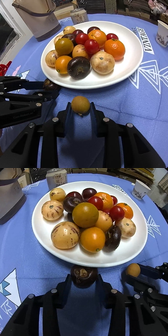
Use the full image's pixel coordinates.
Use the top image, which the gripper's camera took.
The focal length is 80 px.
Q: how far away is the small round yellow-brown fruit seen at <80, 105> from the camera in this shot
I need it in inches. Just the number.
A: 4.2
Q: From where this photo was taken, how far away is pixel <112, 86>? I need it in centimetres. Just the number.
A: 14.0
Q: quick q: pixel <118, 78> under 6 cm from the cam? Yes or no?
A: no
